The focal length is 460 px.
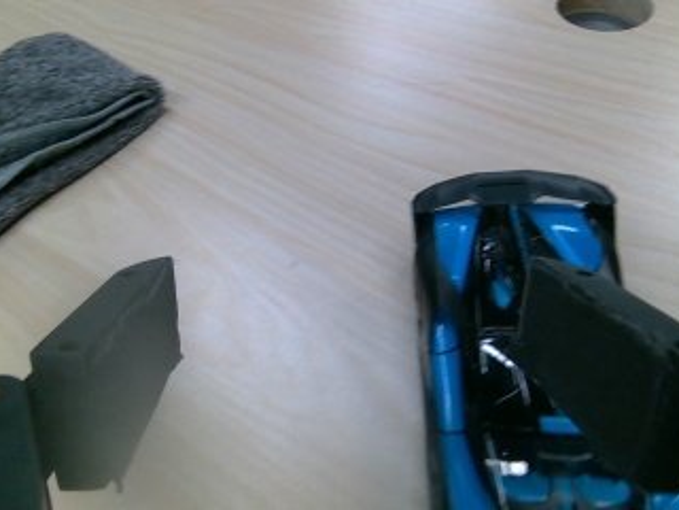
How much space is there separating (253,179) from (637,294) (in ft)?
0.551

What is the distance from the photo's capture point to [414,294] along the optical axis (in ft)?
0.606

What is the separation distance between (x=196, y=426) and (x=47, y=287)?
102 millimetres

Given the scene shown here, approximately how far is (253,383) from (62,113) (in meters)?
0.177

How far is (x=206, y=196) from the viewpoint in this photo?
22.3 cm

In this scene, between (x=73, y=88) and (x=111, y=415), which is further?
(x=73, y=88)

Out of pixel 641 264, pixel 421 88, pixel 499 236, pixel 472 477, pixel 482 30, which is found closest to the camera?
pixel 472 477

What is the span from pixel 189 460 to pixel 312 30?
0.255m

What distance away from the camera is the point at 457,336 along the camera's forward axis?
0.477ft

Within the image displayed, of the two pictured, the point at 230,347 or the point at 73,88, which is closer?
the point at 230,347

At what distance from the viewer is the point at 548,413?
131 mm

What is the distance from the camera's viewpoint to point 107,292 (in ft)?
0.256

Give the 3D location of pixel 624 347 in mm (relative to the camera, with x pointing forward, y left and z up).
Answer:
(73, -44, -14)

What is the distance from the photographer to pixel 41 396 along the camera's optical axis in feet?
0.201

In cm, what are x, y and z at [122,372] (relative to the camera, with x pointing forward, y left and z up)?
(7.0, 3.4, -1.9)

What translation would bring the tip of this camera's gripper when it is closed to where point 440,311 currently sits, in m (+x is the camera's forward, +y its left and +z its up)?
(0.038, -0.031, -0.012)

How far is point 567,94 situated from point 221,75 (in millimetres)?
192

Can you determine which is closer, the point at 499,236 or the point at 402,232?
the point at 499,236

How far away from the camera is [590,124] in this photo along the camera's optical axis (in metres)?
0.225

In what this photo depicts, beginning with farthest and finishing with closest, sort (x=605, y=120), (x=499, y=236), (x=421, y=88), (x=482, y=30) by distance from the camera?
(x=482, y=30)
(x=421, y=88)
(x=605, y=120)
(x=499, y=236)

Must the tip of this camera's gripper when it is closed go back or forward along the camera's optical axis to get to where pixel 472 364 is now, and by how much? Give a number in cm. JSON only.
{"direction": "forward", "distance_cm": 2.8}

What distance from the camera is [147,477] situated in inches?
6.09

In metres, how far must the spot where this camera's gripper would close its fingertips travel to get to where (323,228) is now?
0.096

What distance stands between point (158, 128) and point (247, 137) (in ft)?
0.183

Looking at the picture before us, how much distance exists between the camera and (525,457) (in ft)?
0.417

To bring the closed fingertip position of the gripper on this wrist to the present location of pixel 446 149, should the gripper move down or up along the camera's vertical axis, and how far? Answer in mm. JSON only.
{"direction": "up", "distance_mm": 57}

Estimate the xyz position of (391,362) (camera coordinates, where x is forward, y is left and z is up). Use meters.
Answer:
(0.170, -0.019, -0.039)
